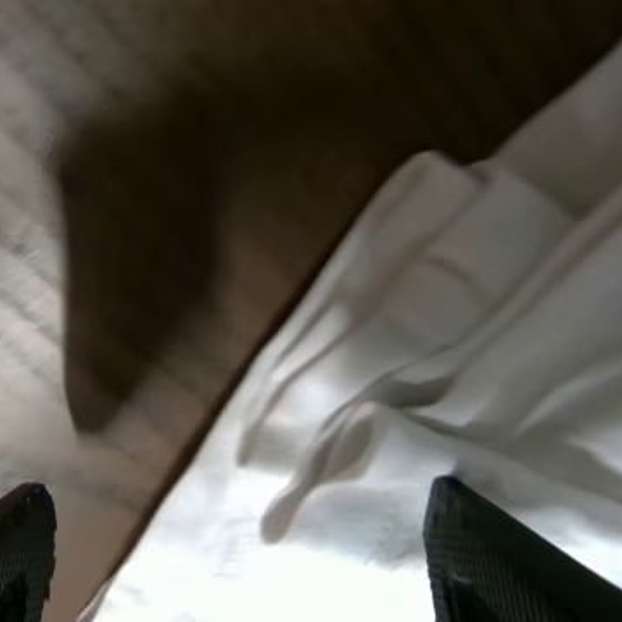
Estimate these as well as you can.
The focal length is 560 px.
sideways + vertical offset from gripper axis to the white cloth @ (470, 260)
right: 1.4 in, up: 1.8 in
